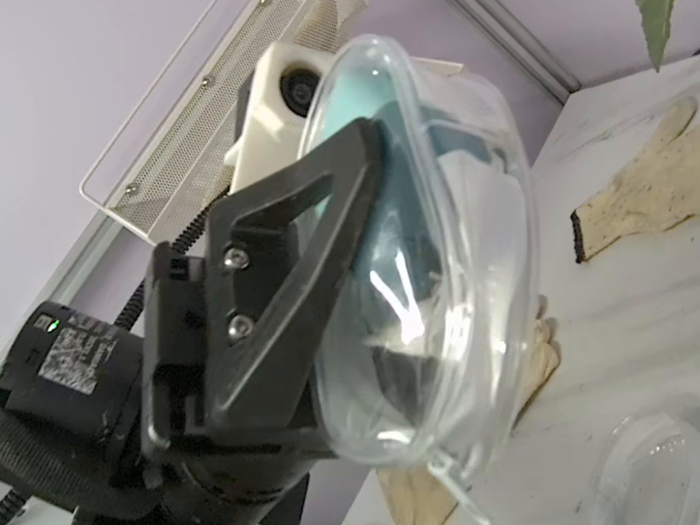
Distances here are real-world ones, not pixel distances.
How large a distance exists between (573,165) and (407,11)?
28.2 cm

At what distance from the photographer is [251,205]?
0.626 feet

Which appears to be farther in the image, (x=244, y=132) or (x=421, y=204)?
(x=244, y=132)

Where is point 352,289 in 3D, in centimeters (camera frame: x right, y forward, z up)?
(0.1, 16.1, -0.5)

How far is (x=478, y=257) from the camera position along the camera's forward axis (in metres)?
0.13

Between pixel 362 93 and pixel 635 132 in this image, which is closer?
pixel 362 93

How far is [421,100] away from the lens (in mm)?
143

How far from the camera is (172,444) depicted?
185 mm

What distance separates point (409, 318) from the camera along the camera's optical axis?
14.1 cm

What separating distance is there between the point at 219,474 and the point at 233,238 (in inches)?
2.59

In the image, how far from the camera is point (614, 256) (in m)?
0.62

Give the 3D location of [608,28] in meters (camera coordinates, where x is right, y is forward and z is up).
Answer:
(0.313, 0.774, 0.266)

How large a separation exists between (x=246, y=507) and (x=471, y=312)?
146mm

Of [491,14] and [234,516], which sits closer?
[234,516]

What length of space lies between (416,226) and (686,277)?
47.4cm

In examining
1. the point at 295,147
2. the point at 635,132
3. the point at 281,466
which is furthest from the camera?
the point at 635,132

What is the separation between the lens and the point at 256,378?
0.17 meters

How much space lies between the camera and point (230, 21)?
742 millimetres

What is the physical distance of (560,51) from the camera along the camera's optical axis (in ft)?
2.82

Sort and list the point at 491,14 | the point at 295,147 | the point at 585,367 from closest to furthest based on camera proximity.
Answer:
the point at 295,147 → the point at 585,367 → the point at 491,14

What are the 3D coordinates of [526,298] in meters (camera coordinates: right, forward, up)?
(0.034, 0.128, -0.006)

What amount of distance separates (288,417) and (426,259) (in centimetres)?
6.2

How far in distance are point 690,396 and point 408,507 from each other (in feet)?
0.99
